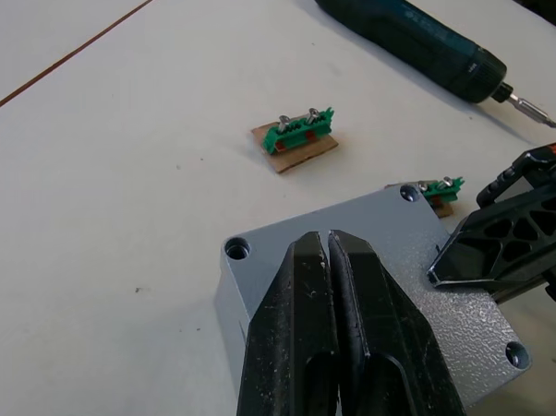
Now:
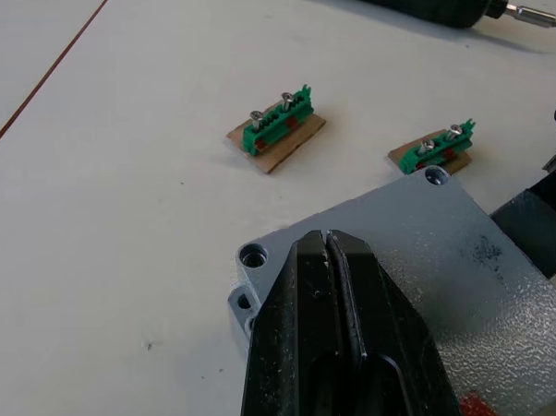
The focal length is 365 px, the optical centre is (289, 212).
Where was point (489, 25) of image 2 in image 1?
[492, 106]
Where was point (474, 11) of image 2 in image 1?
[482, 91]
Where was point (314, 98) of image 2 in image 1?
[333, 122]
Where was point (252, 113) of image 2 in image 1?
[281, 117]
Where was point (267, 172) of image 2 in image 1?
[278, 171]
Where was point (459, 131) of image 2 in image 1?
[450, 183]
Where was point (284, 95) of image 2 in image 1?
[311, 110]
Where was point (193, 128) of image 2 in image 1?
[223, 116]
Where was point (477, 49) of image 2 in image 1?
[478, 123]
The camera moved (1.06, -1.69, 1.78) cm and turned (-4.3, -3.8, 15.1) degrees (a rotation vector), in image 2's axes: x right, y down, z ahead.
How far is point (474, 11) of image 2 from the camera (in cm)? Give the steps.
Same point in image 1: (482, 91)
Lens distortion: small
With the camera's turn undone = (482, 91) rotated by (4.3, 3.8, -15.1) degrees = (476, 2)
Shift in y = 2 − 11 = -9 px, too small to triangulate
Depth by eye ≈ 25.4 cm
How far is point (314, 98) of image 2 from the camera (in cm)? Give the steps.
Same point in image 1: (333, 122)
Lens distortion: small
With the camera's turn undone = (333, 122) rotated by (4.3, 3.8, -15.1) degrees = (329, 80)
Shift in y = 80 − 98 = -18 px
Pixels from centre = 80 − 212 = -132 px
Depth = (focal length × move down − pixels from centre × move ahead) ÷ shift = (365 × (-1.69) − (-132) × 1.78) ÷ (-18) = (-616.85 − (-234.96)) ÷ (-18) = -381.89 ÷ (-18) = 21.2 cm
